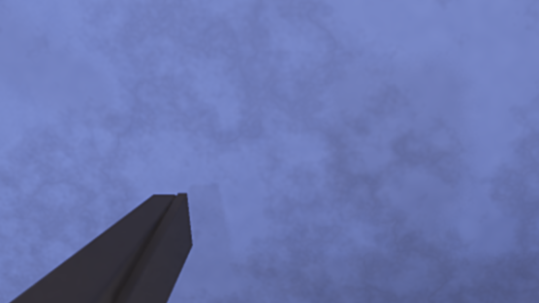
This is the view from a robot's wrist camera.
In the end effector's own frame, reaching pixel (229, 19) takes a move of 1.5 inches left, 1.6 inches up and 0.9 inches forward.
